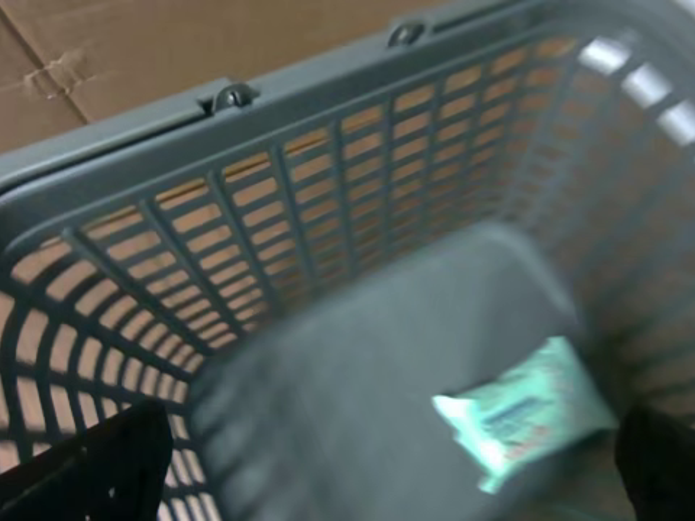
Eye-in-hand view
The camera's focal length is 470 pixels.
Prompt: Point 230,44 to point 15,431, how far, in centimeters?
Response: 31.3 cm

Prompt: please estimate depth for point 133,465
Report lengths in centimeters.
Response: 8.7 cm

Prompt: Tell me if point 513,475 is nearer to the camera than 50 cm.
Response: yep

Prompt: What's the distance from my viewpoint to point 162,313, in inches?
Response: 13.3 in

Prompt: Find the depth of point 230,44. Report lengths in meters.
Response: 0.395 m

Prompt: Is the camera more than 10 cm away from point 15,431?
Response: yep

